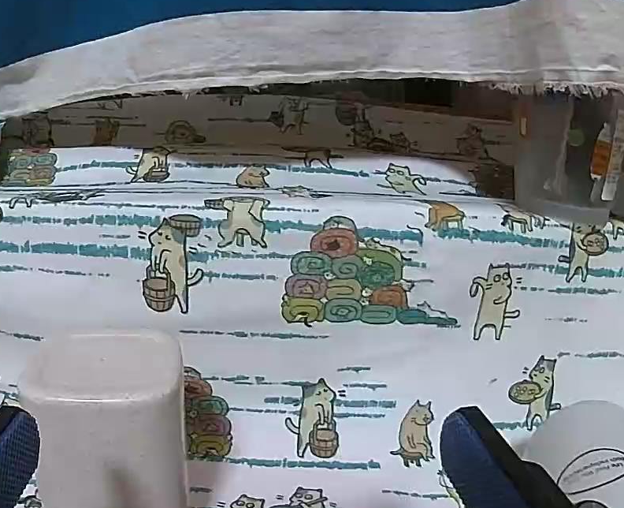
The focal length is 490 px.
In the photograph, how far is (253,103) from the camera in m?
0.398

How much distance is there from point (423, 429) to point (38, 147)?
1.250 feet

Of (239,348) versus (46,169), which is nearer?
(239,348)

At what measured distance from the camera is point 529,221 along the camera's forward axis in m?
0.284

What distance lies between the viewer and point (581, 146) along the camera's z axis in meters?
0.264

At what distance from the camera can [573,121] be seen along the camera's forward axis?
0.261 m

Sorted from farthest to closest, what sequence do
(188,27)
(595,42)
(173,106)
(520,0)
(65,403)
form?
(173,106)
(188,27)
(520,0)
(595,42)
(65,403)

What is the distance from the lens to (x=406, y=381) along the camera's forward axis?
0.299m

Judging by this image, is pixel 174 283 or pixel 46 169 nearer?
pixel 174 283

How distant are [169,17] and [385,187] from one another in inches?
7.29

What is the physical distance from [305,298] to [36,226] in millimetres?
163

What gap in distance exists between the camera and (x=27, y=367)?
6.32 inches

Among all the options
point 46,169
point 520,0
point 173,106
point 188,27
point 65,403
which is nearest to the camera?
point 65,403

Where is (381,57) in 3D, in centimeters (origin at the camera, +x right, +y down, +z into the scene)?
(4.8, -12.5, 29.2)

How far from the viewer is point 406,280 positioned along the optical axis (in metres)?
0.281

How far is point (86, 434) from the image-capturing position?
0.150m

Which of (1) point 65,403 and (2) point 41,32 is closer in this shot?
(1) point 65,403

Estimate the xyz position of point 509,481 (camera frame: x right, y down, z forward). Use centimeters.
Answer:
(4.0, 4.3, 8.1)

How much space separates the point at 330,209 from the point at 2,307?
210 mm

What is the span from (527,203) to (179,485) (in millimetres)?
269

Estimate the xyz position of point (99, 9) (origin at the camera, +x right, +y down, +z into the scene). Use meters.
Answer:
(-0.140, -0.171, 0.279)

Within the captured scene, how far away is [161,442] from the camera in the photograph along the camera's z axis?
0.528 feet

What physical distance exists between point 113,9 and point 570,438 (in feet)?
1.204
